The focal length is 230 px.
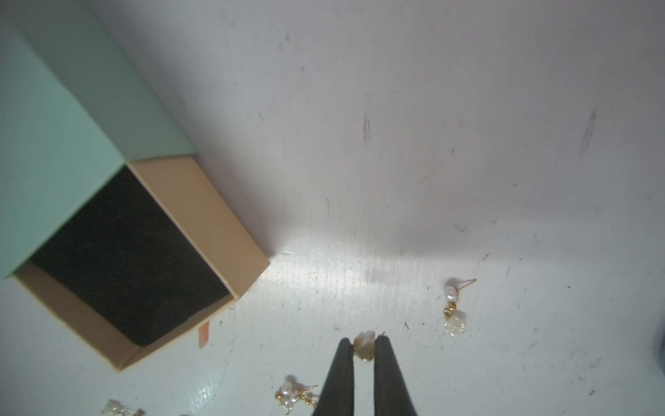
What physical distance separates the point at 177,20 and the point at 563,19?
161mm

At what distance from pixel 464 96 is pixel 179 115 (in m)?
0.13

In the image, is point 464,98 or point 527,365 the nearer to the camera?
point 464,98

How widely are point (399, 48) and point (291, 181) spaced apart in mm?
74

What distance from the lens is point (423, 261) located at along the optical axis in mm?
126

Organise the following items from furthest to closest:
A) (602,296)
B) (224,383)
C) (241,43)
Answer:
1. (224,383)
2. (602,296)
3. (241,43)

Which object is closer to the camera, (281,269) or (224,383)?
(281,269)

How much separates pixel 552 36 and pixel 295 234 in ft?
0.46

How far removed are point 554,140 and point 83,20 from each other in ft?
0.69

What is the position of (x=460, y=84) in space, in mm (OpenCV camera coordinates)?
(53, -53, 103)

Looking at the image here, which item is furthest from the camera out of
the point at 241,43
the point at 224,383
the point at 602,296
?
the point at 224,383

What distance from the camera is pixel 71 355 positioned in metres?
0.16

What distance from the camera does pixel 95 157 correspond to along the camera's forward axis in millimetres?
82

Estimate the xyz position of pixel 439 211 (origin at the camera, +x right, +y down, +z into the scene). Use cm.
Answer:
(5.1, -0.1, 11.8)

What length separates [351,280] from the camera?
132 millimetres

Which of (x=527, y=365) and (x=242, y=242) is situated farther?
(x=527, y=365)

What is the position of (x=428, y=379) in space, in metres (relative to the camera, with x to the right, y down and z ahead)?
(0.057, 0.099, 0.149)

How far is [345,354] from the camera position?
0.270 feet

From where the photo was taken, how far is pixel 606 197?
4.42 inches

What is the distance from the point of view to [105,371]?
16.5 cm

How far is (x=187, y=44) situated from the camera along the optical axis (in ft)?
0.34

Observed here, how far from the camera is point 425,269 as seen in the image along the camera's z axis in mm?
128

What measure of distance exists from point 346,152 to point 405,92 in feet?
0.12
